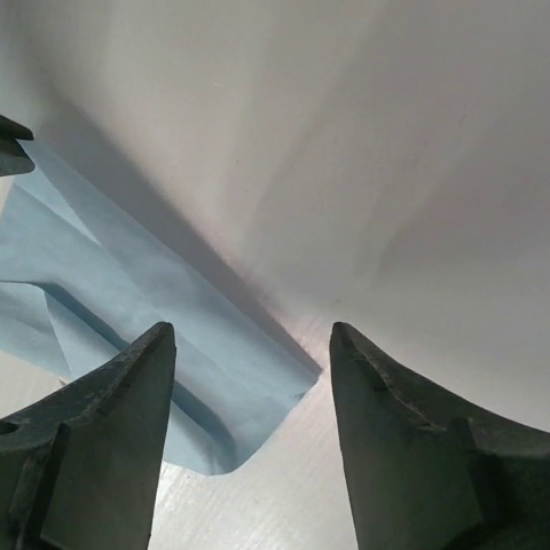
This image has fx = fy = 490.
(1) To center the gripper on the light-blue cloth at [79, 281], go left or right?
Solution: The lateral correction needed for the light-blue cloth at [79, 281] is to the left.
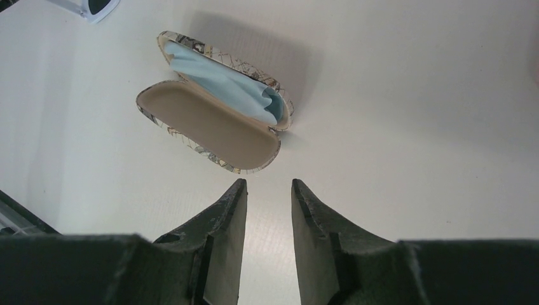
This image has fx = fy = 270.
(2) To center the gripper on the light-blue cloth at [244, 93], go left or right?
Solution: The lateral correction needed for the light-blue cloth at [244, 93] is to the left.
